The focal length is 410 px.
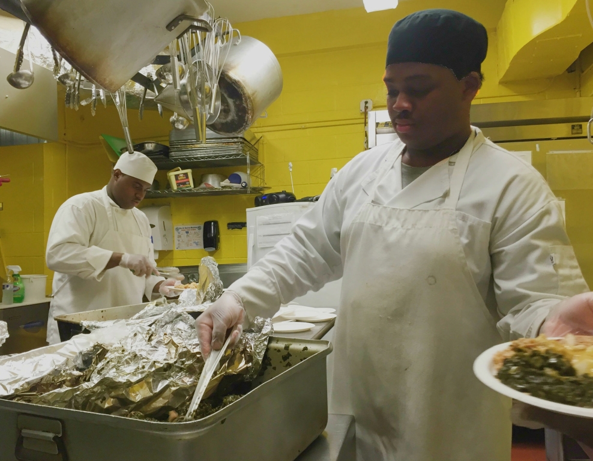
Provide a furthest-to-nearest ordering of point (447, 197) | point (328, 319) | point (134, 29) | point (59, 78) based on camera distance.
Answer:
point (328, 319), point (59, 78), point (447, 197), point (134, 29)

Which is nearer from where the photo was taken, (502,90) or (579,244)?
(579,244)

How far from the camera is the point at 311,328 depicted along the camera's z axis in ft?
5.29

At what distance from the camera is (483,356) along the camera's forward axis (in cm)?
68

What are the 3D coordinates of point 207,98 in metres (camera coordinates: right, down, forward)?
(-0.30, -0.45, 1.39)

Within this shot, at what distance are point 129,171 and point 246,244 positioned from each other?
144cm

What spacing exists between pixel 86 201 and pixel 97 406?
6.42ft

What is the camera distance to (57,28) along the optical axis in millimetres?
728

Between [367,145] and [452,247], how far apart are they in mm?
2512

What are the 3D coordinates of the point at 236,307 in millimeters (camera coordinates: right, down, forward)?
(-136, 175, 941)

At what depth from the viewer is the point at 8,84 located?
7.95 feet

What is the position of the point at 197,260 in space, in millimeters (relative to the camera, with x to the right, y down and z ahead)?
(-927, 283, 3848)

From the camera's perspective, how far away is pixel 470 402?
0.97 meters

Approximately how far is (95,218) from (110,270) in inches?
12.4

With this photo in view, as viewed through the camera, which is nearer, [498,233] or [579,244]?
[498,233]

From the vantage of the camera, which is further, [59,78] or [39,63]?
[39,63]

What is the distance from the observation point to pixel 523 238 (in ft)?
2.96

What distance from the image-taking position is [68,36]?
2.47 feet

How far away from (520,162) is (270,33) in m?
3.26

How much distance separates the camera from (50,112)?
112 inches

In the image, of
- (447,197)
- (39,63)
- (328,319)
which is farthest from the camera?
(39,63)

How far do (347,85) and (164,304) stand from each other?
2.66 m

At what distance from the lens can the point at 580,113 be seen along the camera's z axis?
2.64m
